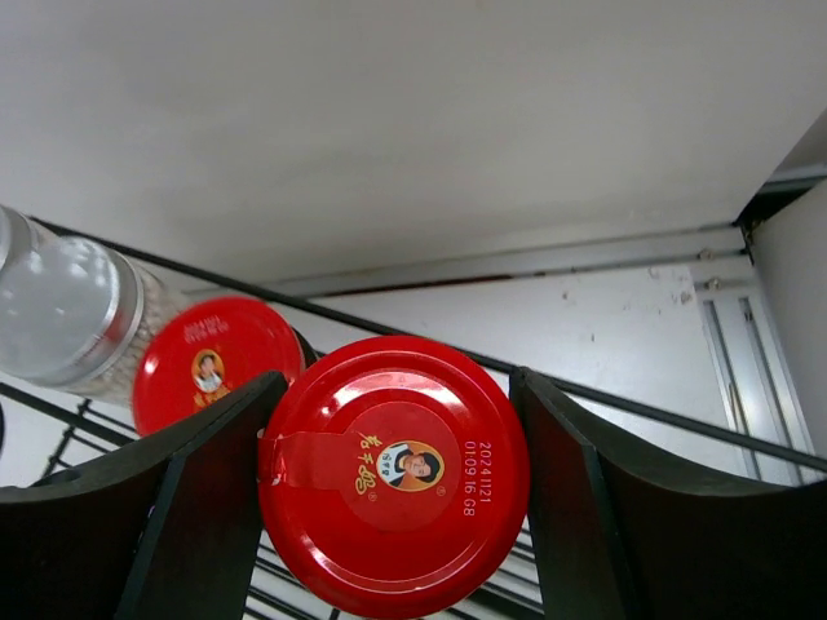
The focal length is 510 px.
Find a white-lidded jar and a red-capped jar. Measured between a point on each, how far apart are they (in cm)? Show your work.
White-lidded jar: pixel (82, 310), depth ≈ 18.5 cm
Red-capped jar: pixel (225, 341), depth ≈ 19.0 cm
Difference in the image plane ≈ 5.3 cm
Depth difference = 19.0 - 18.5 = 0.5 cm
Distance = √(difference in the image plane² + depth difference²) = √(5.3² + 0.5²) = 5.3 cm
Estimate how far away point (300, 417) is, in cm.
11.2
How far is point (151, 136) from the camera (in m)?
0.332
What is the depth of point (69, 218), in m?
0.415
